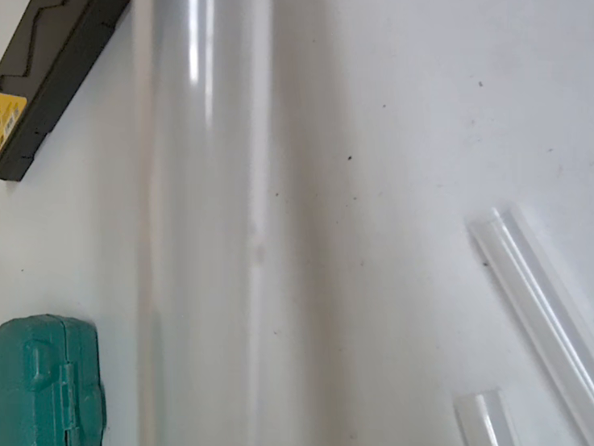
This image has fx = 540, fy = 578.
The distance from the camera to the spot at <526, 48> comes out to 20cm.
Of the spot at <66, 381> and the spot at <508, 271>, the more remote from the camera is the spot at <66, 381>.
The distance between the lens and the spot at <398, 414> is 21cm.
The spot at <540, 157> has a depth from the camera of 19cm.
